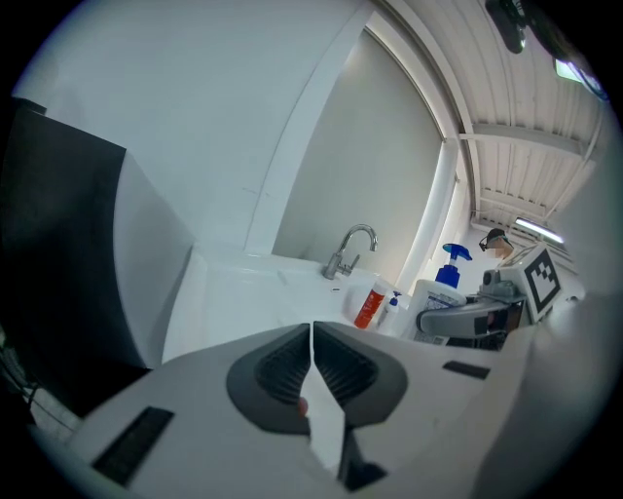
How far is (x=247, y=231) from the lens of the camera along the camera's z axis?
0.444m

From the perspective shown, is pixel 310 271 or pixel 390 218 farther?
pixel 390 218

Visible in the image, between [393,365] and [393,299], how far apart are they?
1.905 ft

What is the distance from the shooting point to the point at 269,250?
50.1cm

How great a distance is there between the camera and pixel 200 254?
1.184 ft

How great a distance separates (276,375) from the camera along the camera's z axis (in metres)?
0.064

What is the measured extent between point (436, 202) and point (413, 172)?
0.621 metres

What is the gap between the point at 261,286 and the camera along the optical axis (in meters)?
0.416

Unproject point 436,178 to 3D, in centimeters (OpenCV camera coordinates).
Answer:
(145.1, -82.5, 129.9)

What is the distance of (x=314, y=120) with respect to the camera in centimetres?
40.6

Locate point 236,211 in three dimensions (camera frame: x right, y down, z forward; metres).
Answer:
(-0.226, -0.114, 0.406)

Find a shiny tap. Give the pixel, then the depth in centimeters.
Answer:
(333, 265), 59.5 centimeters

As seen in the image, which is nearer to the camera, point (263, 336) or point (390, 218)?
point (263, 336)

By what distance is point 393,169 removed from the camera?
0.863m

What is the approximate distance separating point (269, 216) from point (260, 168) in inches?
6.05

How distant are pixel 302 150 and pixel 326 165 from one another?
8.84 inches

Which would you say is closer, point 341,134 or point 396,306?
point 396,306

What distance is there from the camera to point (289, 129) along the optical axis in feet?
1.265
